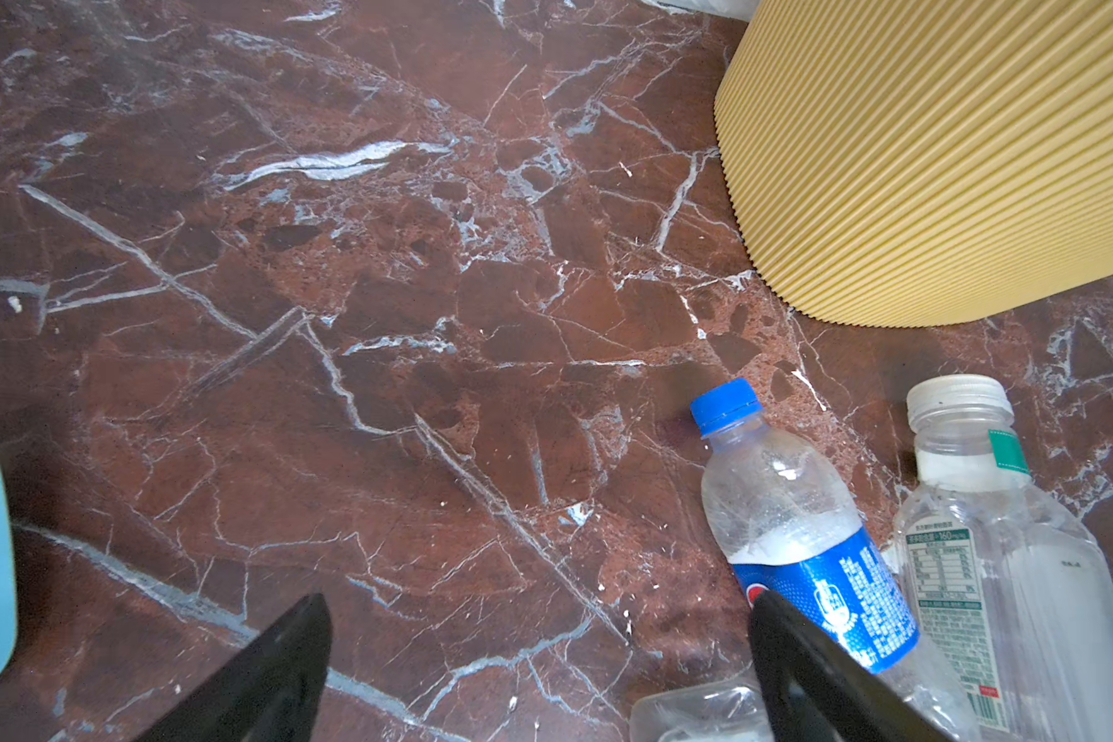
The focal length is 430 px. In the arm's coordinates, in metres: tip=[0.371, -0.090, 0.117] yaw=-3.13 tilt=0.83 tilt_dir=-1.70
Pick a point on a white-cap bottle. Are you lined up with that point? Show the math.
White-cap bottle: at (1012, 597)
Where the gripper would land, going straight down: (502, 583)
Gap right in the image ~ 0.204 m
Gap up in the image ~ -0.004 m
Image right, in the arm's axes = (cos(yaw), sin(yaw)) = (cos(-3.13), sin(-3.13)) = (-1.000, -0.012)
Image up, in the arm's axes = (-sin(yaw), cos(yaw)) = (0.012, -1.000)
Move = gap right * image right + gap up * image up = 0.204 * (-1.000, -0.012) + (-0.004) * (0.012, -1.000) = (-0.204, 0.002) m
Target = tip + move = (0.371, -0.090) + (-0.204, 0.002) = (0.167, -0.088) m
Length of the move = sqrt((-0.204)**2 + 0.002**2) = 0.204 m
Lined up (within 0.02 m)? 0.204 >= 0.02, so no
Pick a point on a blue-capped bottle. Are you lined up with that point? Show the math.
Blue-capped bottle: at (785, 522)
Where the gripper would land, going straight down: (502, 583)
Gap right in the image ~ 0.110 m
Gap up in the image ~ 0.023 m
Image right, in the arm's axes = (cos(yaw), sin(yaw)) = (cos(-3.13), sin(-3.13)) = (-1.000, -0.012)
Image up, in the arm's axes = (-sin(yaw), cos(yaw)) = (0.012, -1.000)
Move = gap right * image right + gap up * image up = 0.110 * (-1.000, -0.012) + 0.023 * (0.012, -1.000) = (-0.110, -0.024) m
Target = tip + move = (0.371, -0.090) + (-0.110, -0.024) = (0.261, -0.114) m
Length of the move = sqrt((-0.110)**2 + (-0.024)**2) = 0.113 m
Lined up (within 0.02 m)? 0.113 >= 0.02, so no
